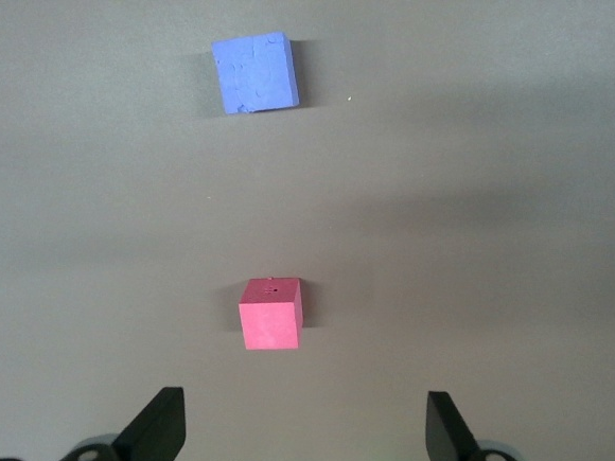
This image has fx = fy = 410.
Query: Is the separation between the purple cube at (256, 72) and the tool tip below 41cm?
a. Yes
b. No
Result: a
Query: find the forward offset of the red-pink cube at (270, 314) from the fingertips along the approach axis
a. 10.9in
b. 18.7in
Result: a
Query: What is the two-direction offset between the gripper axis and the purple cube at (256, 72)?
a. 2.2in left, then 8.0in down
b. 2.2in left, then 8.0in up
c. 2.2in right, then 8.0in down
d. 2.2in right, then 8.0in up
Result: b
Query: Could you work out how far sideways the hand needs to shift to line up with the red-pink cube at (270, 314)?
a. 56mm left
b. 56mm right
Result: a
